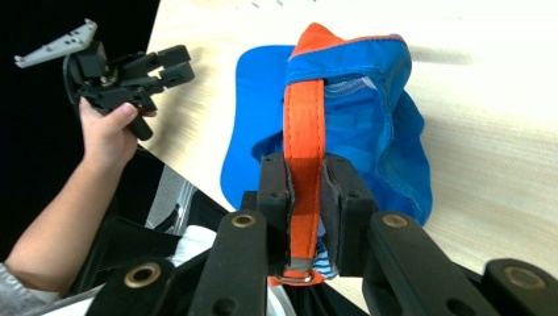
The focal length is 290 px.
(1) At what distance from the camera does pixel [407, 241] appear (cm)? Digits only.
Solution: 6
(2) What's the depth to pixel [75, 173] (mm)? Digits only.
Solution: 397
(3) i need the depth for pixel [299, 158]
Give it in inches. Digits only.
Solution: 4
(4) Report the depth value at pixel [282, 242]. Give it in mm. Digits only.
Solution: 80
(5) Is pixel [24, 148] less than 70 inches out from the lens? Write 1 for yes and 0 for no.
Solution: 1
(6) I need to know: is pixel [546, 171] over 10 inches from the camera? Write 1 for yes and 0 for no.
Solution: 0
